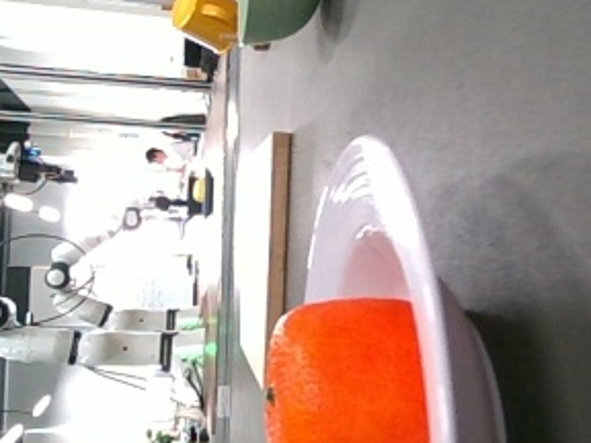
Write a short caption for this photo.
Orange fruit in a bowl at a robotics lab
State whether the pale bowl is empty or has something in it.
Has something in it
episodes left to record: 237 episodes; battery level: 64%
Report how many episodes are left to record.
237 episodes
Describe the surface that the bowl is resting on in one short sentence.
The bowl is resting on a plain grey tabletop.
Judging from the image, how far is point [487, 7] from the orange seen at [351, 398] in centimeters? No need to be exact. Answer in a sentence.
I'd say 13 centimetres.
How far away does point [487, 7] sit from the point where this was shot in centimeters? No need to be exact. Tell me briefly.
Roughly 25 centimetres.
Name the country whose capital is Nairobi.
Kenya
